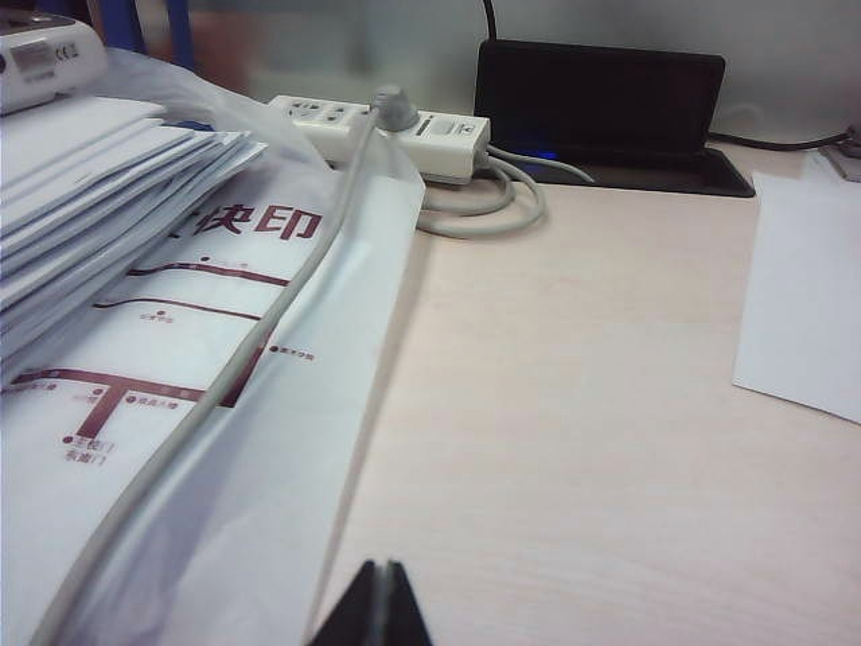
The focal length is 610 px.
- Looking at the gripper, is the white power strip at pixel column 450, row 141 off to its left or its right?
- Right.
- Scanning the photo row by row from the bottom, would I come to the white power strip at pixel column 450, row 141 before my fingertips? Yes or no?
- No.
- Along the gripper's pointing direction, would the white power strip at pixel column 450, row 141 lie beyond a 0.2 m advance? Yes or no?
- Yes.
